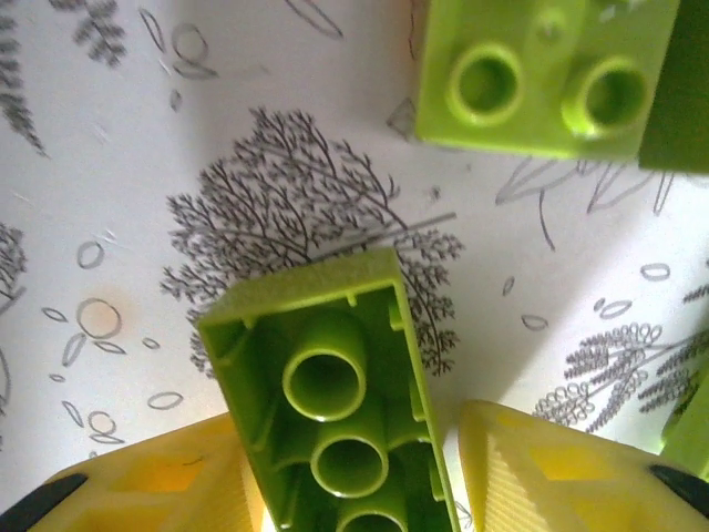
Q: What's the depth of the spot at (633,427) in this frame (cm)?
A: 9.2 centimetres
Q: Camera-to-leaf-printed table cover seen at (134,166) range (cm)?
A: 8.1 centimetres
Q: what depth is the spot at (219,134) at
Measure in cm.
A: 7.9 centimetres
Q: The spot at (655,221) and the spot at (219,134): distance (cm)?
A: 8.3 centimetres
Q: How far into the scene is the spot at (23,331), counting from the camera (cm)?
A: 9.1 centimetres
